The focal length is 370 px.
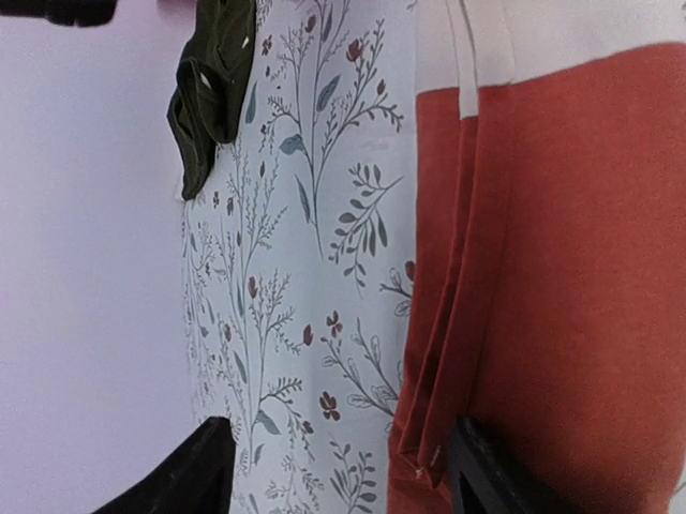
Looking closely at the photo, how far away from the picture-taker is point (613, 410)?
60mm

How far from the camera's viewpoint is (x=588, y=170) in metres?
0.07

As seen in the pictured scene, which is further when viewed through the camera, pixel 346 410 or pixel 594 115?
pixel 346 410

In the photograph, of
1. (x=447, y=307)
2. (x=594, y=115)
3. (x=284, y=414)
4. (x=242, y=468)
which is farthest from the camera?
(x=242, y=468)

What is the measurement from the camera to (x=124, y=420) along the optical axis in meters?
0.40

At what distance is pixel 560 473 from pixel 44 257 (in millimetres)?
483

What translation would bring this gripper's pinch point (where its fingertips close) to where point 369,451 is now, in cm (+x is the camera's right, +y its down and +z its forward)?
(1.3, 4.0, 5.7)

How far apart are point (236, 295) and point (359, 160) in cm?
16.7

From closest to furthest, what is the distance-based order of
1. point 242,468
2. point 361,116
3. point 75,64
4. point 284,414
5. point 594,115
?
point 594,115, point 361,116, point 284,414, point 242,468, point 75,64

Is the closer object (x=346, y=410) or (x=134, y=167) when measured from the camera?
(x=346, y=410)

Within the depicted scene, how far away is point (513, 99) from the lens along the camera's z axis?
81 mm

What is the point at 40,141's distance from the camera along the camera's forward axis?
1.025 ft

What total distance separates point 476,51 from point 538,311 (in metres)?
0.07

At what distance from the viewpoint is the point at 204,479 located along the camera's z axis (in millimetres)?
71

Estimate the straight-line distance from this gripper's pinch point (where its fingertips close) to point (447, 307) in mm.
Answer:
47

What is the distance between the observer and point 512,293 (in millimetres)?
84

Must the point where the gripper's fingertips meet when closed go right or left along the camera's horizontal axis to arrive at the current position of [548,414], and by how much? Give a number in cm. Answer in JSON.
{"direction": "right", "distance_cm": 5.1}

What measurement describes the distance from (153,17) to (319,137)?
1.270 feet

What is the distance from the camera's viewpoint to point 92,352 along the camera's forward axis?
0.37 meters

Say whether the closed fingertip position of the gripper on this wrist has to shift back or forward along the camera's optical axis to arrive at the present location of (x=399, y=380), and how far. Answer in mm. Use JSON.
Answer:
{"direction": "forward", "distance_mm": 41}

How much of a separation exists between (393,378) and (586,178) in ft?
0.34

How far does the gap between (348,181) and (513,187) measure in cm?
8.6

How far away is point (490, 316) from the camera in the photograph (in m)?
0.09

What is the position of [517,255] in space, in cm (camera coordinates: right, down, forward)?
(4.4, 0.1, 8.3)

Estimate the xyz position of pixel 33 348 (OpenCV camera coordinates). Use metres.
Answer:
(-0.372, 0.118, 0.326)

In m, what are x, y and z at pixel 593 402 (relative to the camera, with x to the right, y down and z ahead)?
(0.058, 0.034, 0.065)

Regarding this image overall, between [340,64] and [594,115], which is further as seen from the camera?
[340,64]
